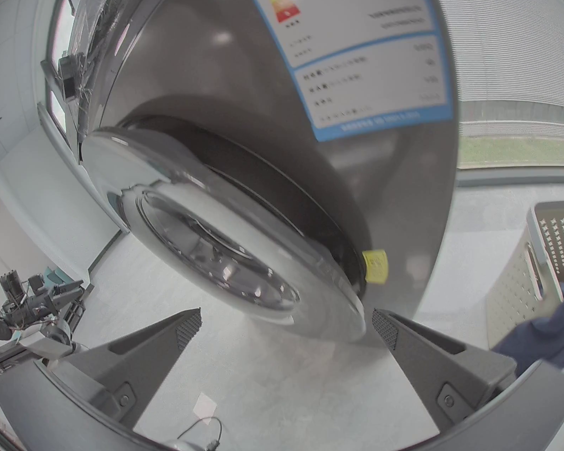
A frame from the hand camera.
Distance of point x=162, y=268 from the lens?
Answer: Approximately 51.6in.
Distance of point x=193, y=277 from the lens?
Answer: Approximately 16.7in.
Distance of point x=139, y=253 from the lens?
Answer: Approximately 70.2in.
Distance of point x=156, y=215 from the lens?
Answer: Approximately 12.0in.
